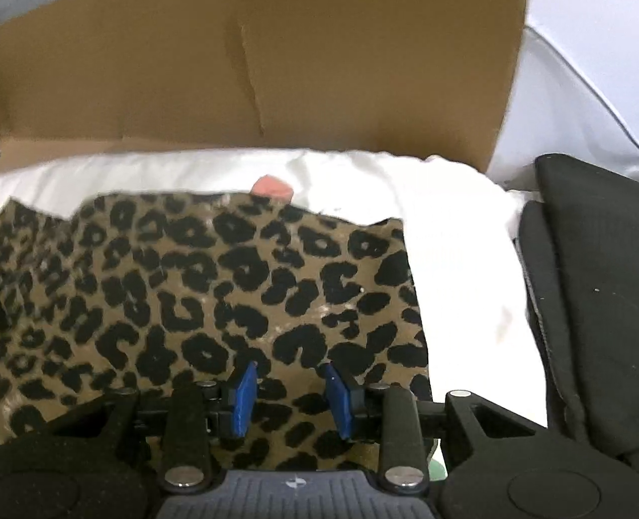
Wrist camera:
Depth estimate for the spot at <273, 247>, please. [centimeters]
20.9 centimeters
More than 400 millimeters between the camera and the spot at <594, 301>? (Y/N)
N
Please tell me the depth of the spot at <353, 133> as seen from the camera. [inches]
12.2 inches
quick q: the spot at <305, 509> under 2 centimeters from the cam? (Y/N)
N
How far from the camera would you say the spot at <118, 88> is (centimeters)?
33.5 centimeters
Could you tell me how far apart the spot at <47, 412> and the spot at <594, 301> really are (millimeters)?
316 millimeters
